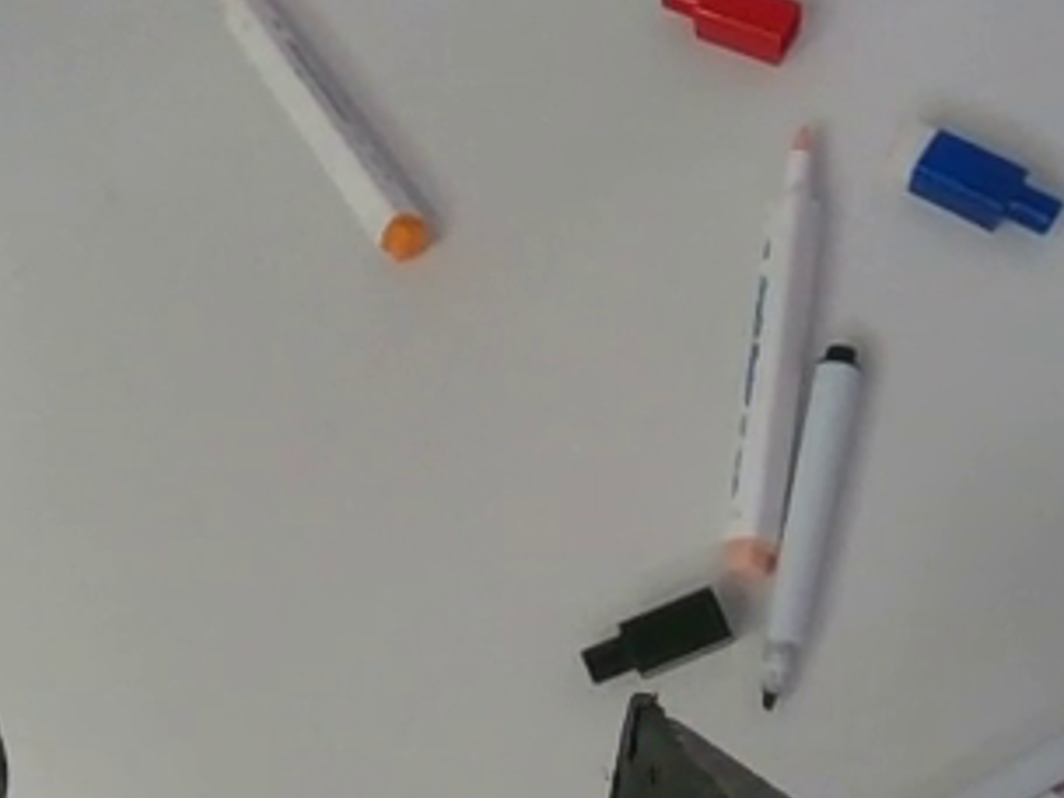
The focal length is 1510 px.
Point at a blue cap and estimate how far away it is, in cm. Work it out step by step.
Position in the image: (971, 180)
Edges: (918, 156), (1054, 220)
Size in pixels = √((1054 − 918)² + (220 − 156)²) = 150 px
True size ≈ 3.4 cm
Distance = focal length × true size ÷ size in pixels = 1510 × 3.4 ÷ 150 = 34.2 cm
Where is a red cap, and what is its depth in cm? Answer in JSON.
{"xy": [747, 19], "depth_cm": 37.1}
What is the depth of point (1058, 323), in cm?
34.4
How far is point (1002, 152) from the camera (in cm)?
35.7
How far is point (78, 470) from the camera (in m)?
0.403
